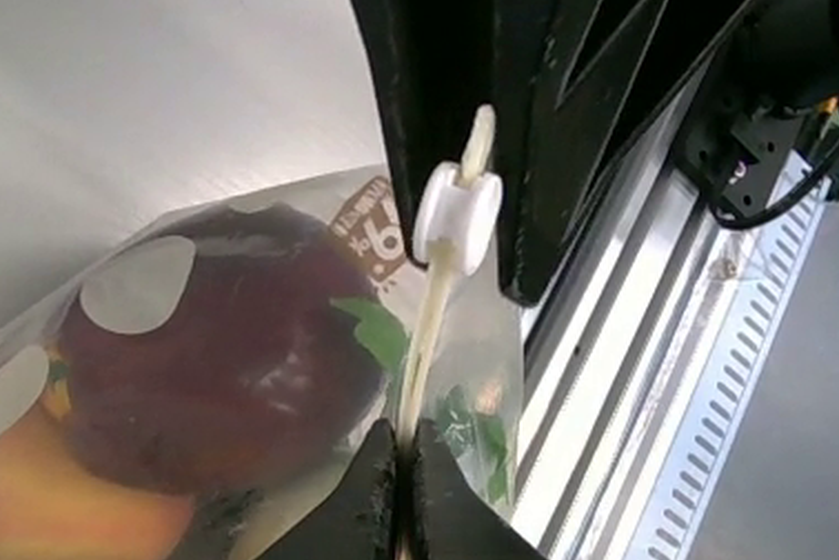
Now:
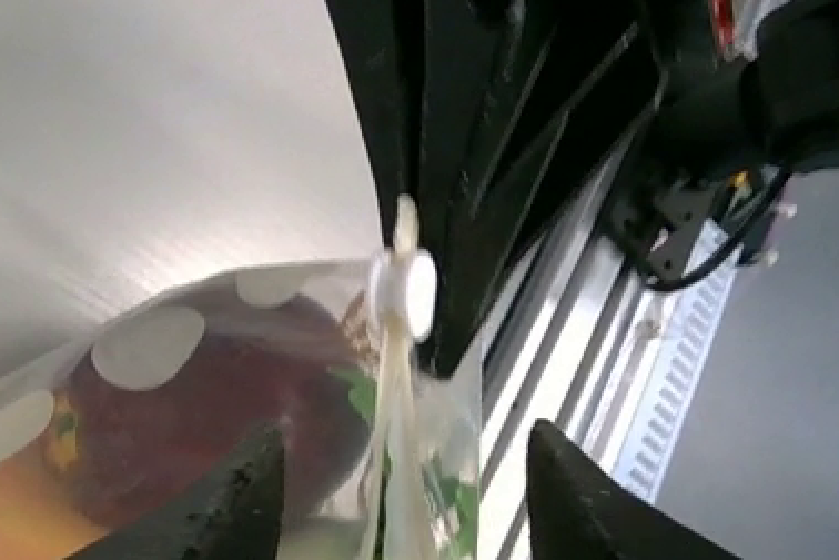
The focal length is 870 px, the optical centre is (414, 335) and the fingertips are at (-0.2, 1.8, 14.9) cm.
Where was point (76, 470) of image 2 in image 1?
[71, 419]
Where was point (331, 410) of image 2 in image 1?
[341, 344]
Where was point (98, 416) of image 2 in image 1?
[93, 366]
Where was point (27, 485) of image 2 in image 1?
[35, 442]
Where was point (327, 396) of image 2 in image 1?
[335, 329]
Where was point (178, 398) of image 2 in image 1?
[176, 341]
